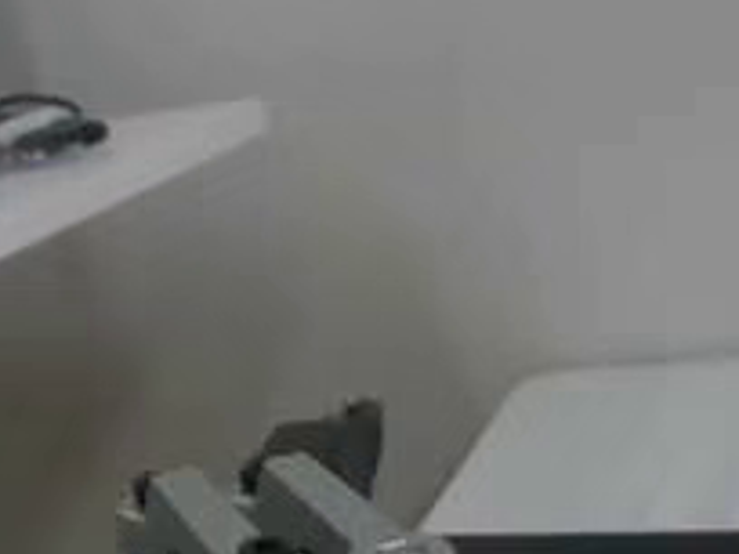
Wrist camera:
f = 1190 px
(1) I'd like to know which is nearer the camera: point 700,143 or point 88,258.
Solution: Point 700,143.
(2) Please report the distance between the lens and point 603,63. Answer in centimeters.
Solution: 68.3 cm.
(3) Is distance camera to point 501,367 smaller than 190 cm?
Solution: Yes.
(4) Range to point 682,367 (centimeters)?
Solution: 70.1 cm.
